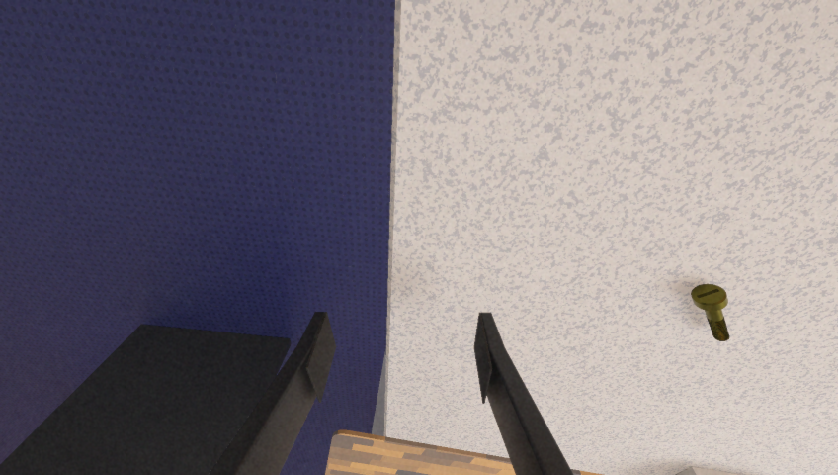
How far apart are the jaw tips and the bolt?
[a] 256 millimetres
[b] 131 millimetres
[b] 131 millimetres
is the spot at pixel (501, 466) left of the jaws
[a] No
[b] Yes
[a] No
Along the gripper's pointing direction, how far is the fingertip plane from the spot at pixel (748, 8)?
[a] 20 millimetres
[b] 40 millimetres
[a] 20 millimetres
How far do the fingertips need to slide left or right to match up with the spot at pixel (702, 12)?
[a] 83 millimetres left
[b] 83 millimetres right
[b] 83 millimetres right
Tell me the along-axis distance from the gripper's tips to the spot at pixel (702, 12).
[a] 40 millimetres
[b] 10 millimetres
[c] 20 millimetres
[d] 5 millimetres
[c] 20 millimetres
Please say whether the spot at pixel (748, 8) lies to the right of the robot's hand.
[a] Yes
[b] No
[a] Yes
